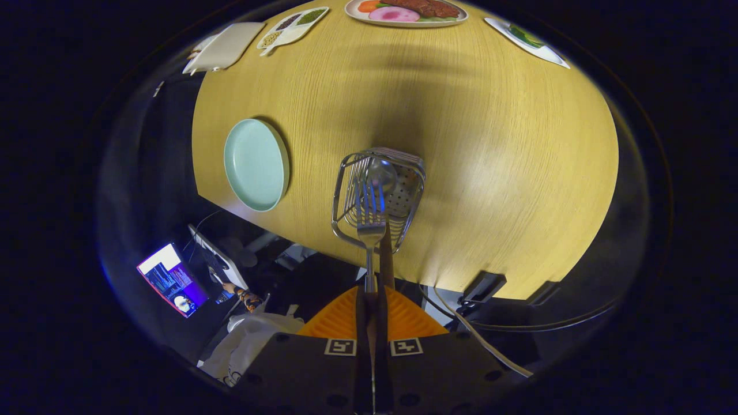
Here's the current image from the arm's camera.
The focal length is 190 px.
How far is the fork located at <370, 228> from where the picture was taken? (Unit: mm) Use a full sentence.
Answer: The estimated depth of the fork located at <370, 228> from the camera is 167 millimeters.
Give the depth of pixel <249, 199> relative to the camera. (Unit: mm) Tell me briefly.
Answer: Pixel <249, 199> lies at roughly 370 millimeters from the camera.
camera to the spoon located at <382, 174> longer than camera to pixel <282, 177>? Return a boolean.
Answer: False
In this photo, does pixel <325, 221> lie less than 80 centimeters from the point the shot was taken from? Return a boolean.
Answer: True
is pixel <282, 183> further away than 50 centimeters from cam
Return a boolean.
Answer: False
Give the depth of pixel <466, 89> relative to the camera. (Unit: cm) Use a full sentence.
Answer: Relative to the camera, pixel <466, 89> sits at a depth of 16.5 centimeters.
